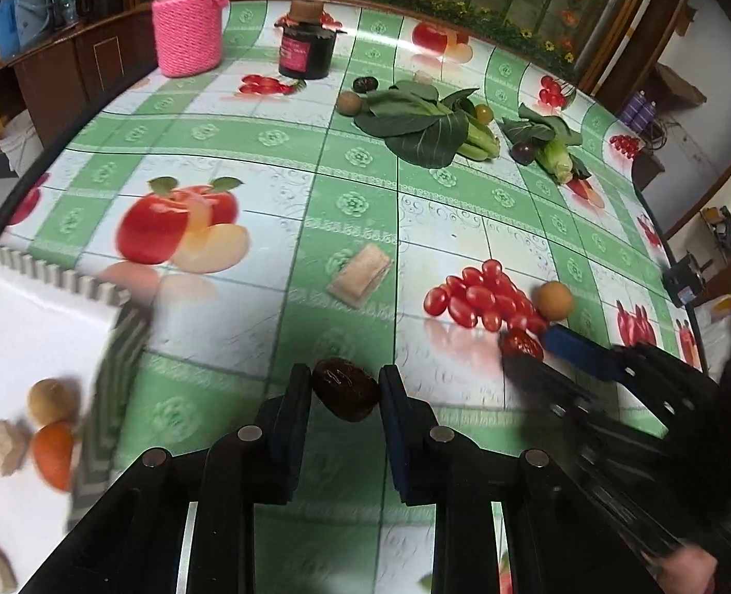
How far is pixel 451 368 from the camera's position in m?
0.164

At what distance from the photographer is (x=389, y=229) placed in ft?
0.649

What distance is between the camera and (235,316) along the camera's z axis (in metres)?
0.148

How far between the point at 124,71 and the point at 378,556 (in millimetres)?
523

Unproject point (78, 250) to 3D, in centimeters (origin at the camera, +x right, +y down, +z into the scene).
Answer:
(-17.8, -3.0, 13.7)

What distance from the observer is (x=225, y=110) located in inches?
8.94

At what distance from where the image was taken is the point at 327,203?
197mm

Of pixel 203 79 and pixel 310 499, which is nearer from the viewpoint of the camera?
pixel 310 499

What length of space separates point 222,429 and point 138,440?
0.139 ft

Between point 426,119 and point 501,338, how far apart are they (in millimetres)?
181

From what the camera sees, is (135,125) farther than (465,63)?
No

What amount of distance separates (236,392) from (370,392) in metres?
0.064

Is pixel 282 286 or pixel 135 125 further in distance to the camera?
pixel 135 125

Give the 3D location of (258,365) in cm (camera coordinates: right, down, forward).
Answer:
(-5.0, 3.2, 14.0)

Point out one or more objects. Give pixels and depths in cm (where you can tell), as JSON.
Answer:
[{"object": "pink-sleeved jar", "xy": [187, 29]}, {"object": "beige block", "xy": [360, 275], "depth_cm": 14.9}, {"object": "white tray", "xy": [11, 334]}, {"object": "dark jar", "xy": [307, 47], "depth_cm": 24.6}, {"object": "brown round fruit", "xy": [51, 402]}, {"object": "dark plum", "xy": [523, 151], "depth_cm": 28.5}]

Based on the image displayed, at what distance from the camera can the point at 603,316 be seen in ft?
0.723

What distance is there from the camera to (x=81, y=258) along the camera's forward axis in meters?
0.136

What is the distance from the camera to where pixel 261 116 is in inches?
9.08
